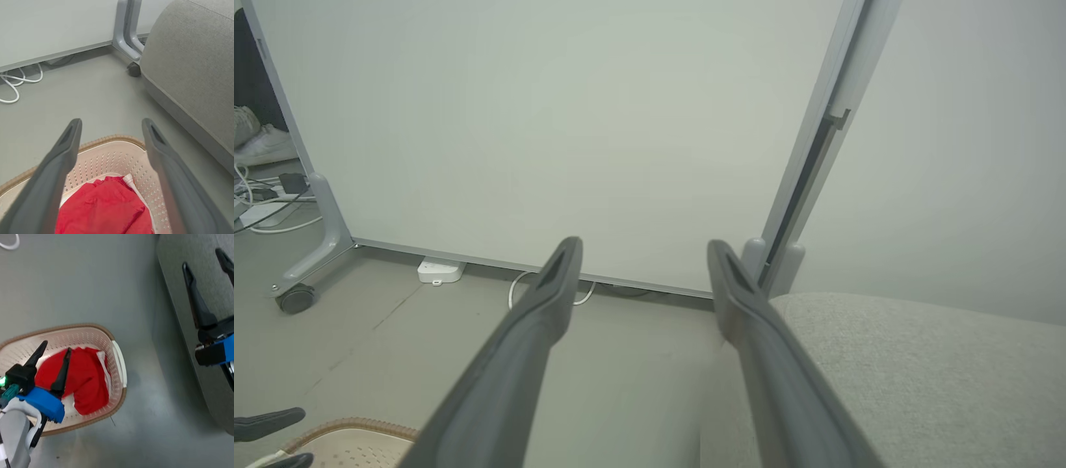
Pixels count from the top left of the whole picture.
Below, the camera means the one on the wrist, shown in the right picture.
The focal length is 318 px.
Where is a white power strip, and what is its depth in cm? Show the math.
Position in the image: (441, 270)
Endpoints: (417, 269), (460, 275)
Size in pixels = √((460 - 417)² + (275 - 269)²) = 43 px
Real size ≈ 10.1 cm
Distance from the camera = focal length · real size / size in pixels = 318 · 10.1 / 43 = 74.7 cm
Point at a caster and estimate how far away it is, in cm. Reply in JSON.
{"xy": [295, 298], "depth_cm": 62.9}
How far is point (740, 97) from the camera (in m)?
0.503
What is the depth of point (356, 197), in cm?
68.2
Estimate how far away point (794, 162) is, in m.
0.552
